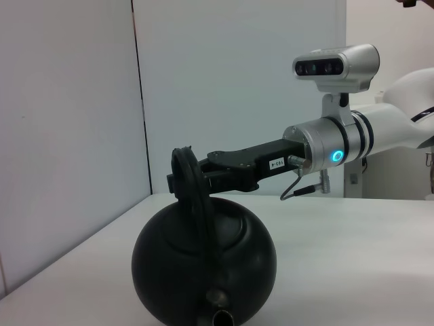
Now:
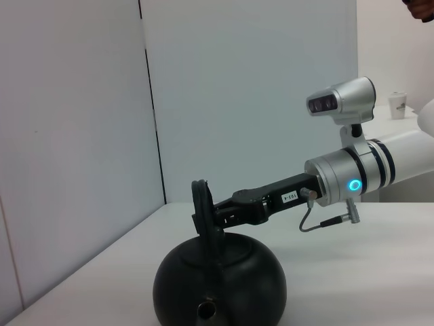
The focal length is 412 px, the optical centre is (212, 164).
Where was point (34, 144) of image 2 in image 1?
[20, 130]
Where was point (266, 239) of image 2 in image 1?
hidden
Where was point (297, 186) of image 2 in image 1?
moved
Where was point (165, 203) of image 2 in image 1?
[151, 193]
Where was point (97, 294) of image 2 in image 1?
[80, 283]
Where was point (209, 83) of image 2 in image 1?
[199, 76]
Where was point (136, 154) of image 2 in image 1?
[124, 145]
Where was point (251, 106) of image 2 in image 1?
[240, 101]
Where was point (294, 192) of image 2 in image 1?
moved
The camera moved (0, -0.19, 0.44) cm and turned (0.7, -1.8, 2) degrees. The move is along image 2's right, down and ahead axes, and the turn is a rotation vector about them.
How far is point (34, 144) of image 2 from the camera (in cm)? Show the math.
Match in image 1: (20, 130)
Lens distortion: small
Corrected for the turn = (20, 130) rotated by (-0.7, 1.8, -2) degrees = (35, 142)
Parallax in y = 142 − 144 = -2 px, too small to triangulate
Depth ≈ 55.1 cm
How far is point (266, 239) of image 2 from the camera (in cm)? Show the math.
Match in image 1: hidden, so can't triangulate
Depth ≈ 64.7 cm
